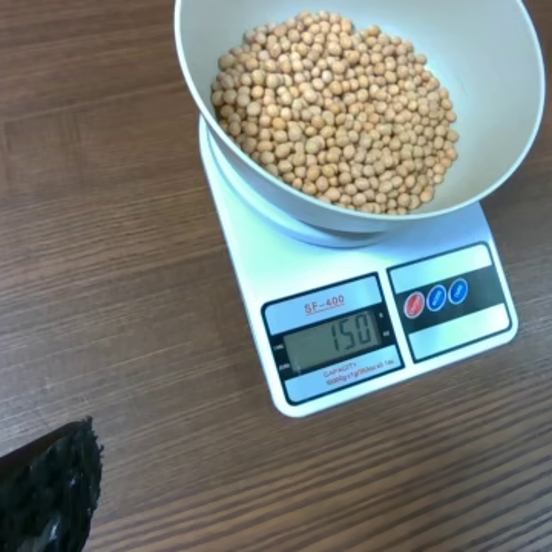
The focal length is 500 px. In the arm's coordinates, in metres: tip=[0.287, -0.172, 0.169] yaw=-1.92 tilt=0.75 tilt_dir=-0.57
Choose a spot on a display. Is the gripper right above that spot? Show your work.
Display: at (328, 342)
Spot straight below the gripper: (272, 429)
Offset right in the picture ≈ 0.027 m
Offset up in the picture ≈ 0.045 m
Picture right, in the arm's axes = (cos(yaw), sin(yaw)) = (cos(-1.92), sin(-1.92)) = (-0.342, -0.940)
Picture up, in the arm's axes = (-sin(yaw), cos(yaw)) = (0.940, -0.342)
Move = offset right × picture right + offset up × picture up = 0.027 × (-0.342, -0.940) + 0.045 × (0.940, -0.342) = (0.033, -0.041) m
New position = tip + move = (0.287, -0.172) + (0.033, -0.041) = (0.320, -0.213) m
Length of the move = √(0.033² + (-0.041)²) = 0.053 m
Lined up (within 0.02 m)? 0.053 ≥ 0.02, so no
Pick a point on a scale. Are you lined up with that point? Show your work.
Scale: at (376, 307)
Spot straight below the gripper: (272, 429)
Offset right in the picture ≈ 0.053 m
Offset up in the picture ≈ 0.065 m
Picture right, in the arm's axes = (cos(yaw), sin(yaw)) = (cos(-1.92), sin(-1.92)) = (-0.342, -0.940)
Picture up, in the arm's axes = (-sin(yaw), cos(yaw)) = (0.940, -0.342)
Move = offset right × picture right + offset up × picture up = 0.053 × (-0.342, -0.940) + 0.065 × (0.940, -0.342) = (0.043, -0.072) m
New position = tip + move = (0.287, -0.172) + (0.043, -0.072) = (0.330, -0.244) m
Length of the move = √(0.043² + (-0.072)²) = 0.084 m
Lined up (within 0.02 m)? 0.084 ≥ 0.02, so no
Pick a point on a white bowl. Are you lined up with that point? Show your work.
White bowl: at (474, 36)
Spot straight below the gripper: (272, 429)
Offset right in the picture ≈ 0.093 m
Offset up in the picture ≈ 0.202 m
Picture right, in the arm's axes = (cos(yaw), sin(yaw)) = (cos(-1.92), sin(-1.92)) = (-0.342, -0.940)
Picture up, in the arm's axes = (-sin(yaw), cos(yaw)) = (0.940, -0.342)
Move = offset right × picture right + offset up × picture up = 0.093 × (-0.342, -0.940) + 0.202 × (0.940, -0.342) = (0.158, -0.157) m
New position = tip + move = (0.287, -0.172) + (0.158, -0.157) = (0.445, -0.329) m
Length of the move = √(0.158² + (-0.157)²) = 0.223 m
Lined up (within 0.02 m)? 0.223 ≥ 0.02, so no
